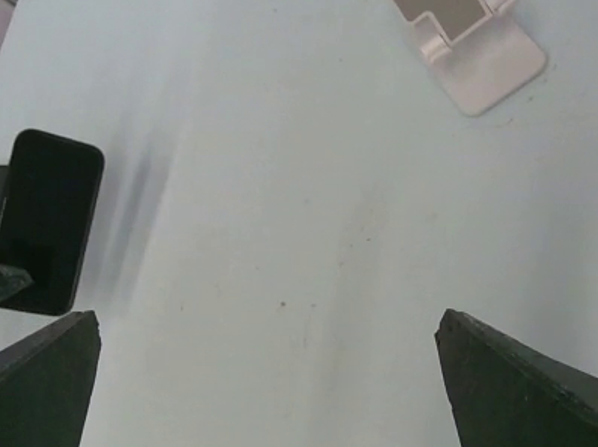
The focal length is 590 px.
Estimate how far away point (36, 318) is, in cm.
62.7
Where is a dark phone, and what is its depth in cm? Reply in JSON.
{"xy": [56, 172], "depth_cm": 51.0}
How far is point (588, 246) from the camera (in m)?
0.359
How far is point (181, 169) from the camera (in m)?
0.575
